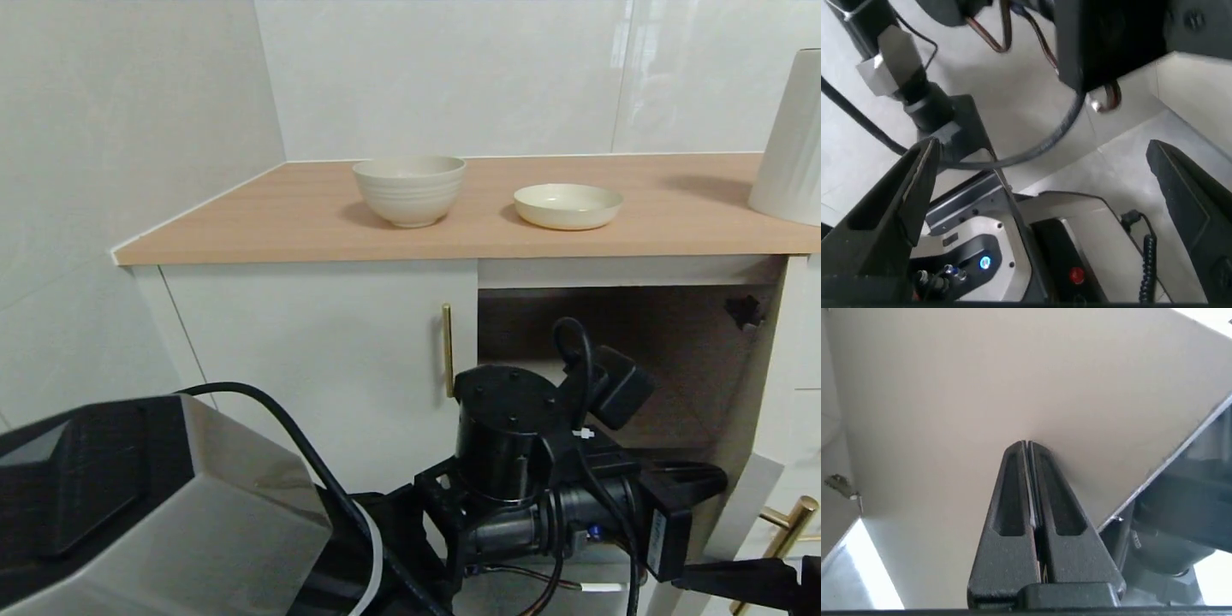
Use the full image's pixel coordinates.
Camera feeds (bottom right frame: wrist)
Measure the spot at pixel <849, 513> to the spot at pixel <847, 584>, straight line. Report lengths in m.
0.181 m
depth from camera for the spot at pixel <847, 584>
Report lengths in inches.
The depth is 24.2 in.
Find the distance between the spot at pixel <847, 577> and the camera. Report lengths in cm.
It's roughly 62.3 cm from the lens.
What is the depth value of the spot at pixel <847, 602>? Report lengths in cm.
It's 59.6 cm away.
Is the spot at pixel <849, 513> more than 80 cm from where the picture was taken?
no
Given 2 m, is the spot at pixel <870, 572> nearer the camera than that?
yes
